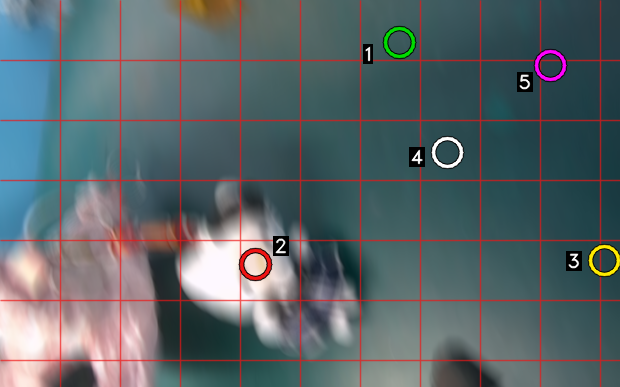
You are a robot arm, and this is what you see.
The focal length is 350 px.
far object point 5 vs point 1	point 1
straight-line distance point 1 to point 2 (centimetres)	16
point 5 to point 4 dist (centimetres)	6
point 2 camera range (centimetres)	19
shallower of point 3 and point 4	point 3
